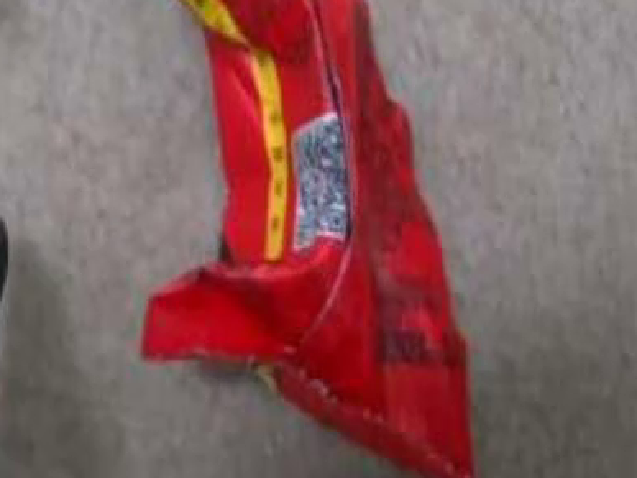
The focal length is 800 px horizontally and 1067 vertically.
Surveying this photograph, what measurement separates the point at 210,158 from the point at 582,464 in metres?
0.073

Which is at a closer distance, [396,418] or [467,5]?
[396,418]

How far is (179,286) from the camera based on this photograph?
4.35 inches

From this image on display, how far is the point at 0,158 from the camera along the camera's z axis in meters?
0.132

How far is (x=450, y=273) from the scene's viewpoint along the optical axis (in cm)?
13.7

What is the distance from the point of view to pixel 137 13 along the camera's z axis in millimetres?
138

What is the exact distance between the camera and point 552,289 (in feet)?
0.456

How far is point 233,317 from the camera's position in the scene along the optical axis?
0.367 feet

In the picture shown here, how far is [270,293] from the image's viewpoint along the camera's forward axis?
112mm

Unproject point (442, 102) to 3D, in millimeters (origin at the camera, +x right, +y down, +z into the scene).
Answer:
(21, -18, 141)

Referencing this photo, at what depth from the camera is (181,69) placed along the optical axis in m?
0.137

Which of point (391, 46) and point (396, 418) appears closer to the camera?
point (396, 418)

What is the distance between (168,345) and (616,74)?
89 mm

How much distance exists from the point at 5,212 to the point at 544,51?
9.6 centimetres

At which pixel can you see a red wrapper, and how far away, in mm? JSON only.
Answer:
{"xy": [309, 201], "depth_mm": 116}

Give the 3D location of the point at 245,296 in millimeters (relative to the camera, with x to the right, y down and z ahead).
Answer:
(-10, 6, 112)

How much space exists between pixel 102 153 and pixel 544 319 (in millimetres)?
78
